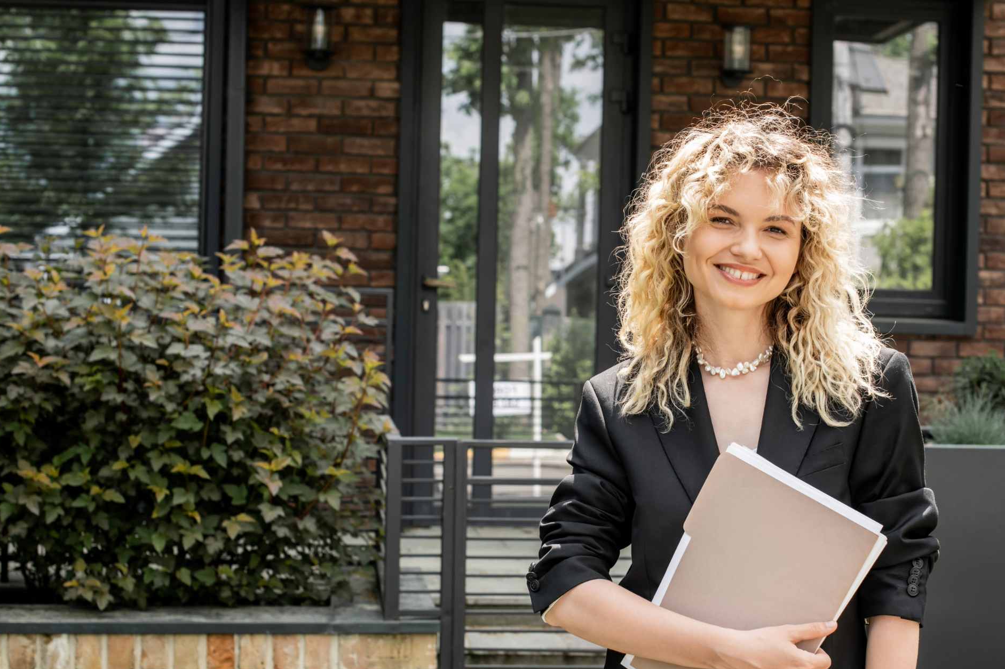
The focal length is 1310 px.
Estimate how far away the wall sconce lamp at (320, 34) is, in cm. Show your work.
Edge pixels: (326, 7), (314, 69)
Physical size ≈ 28.7 cm
Apparent size = √((326 − 314)² + (69 − 7)²) = 63 px
Depth = focal length × physical size / apparent size = 1310 × 28.7 / 63 = 596.8 cm
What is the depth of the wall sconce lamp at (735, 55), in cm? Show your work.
Edge pixels: (736, 25), (736, 84)
Physical size ≈ 27.8 cm
Apparent size = 84 − 25 = 59 px
Depth = focal length × physical size / apparent size = 1310 × 27.8 / 59 = 617.3 cm
